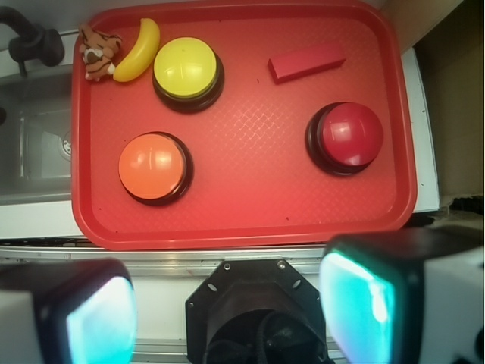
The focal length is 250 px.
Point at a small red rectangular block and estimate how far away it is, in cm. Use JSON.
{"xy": [306, 62], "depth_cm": 30.2}
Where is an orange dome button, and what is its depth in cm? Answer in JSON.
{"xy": [153, 167], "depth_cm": 27.7}
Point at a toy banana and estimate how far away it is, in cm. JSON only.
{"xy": [139, 49], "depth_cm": 29.9}
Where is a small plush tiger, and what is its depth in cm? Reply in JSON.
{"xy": [96, 51], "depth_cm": 29.8}
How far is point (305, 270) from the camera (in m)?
0.29
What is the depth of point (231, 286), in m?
0.27
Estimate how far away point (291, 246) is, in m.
0.29
